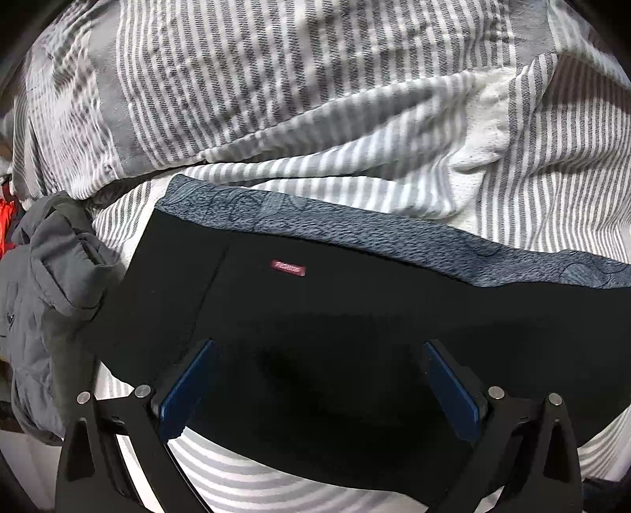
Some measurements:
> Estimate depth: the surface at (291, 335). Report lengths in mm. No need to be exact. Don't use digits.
One hundred fifty-three millimetres.
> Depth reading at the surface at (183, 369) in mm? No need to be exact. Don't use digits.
Eighty-one millimetres.
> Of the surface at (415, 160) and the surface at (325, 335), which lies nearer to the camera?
The surface at (325, 335).
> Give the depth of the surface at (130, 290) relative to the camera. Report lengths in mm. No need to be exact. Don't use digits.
One hundred seventy-five millimetres.
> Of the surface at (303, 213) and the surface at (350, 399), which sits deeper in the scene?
The surface at (303, 213).
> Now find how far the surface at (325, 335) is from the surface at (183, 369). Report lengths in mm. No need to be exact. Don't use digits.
Ninety-two millimetres.
